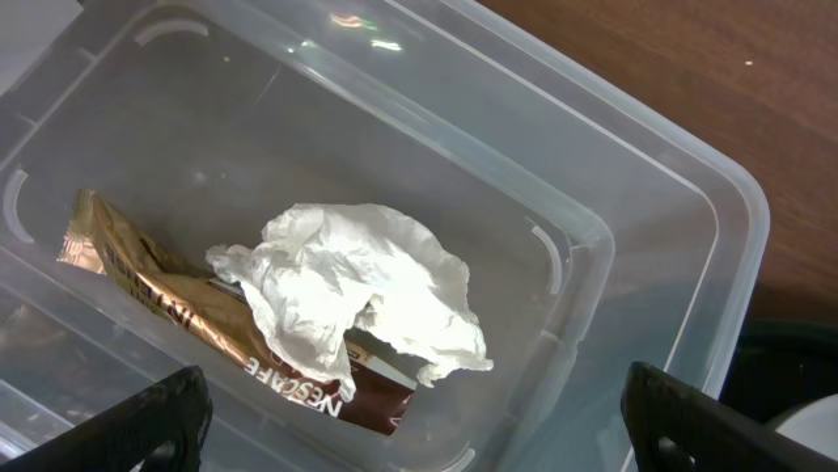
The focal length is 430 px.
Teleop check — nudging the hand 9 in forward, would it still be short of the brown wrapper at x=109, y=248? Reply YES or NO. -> NO
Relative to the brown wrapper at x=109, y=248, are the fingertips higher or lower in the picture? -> Lower
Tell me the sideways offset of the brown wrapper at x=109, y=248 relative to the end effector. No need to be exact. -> Left by 14 cm
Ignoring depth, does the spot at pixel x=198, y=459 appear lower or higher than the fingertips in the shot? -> Lower
